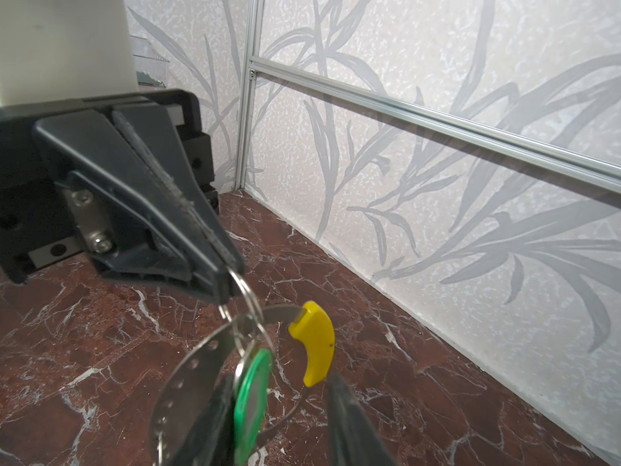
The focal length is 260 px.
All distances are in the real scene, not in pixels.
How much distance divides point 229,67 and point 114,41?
0.802 m

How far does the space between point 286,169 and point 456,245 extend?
1.681 ft

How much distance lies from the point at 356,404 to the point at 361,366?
0.482 meters

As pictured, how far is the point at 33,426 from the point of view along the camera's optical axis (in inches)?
11.75

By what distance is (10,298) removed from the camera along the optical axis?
412mm

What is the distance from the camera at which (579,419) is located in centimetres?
54.6

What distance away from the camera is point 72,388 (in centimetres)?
34.2

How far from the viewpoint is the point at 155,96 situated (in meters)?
0.123

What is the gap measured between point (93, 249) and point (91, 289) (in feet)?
1.702

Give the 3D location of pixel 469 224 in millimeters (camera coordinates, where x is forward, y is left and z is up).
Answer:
(580, -319, 16)

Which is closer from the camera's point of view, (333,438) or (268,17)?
(333,438)

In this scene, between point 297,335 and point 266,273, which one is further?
point 266,273

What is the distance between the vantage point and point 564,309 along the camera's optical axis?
52.4 centimetres

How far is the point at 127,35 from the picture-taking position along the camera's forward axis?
0.343ft

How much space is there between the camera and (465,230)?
0.586m

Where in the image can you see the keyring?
(252, 408)

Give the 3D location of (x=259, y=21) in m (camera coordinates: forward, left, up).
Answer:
(0.758, 0.153, 0.580)

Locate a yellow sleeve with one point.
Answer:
(313, 343)

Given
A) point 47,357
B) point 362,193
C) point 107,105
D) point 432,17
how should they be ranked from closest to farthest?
point 107,105 → point 47,357 → point 432,17 → point 362,193
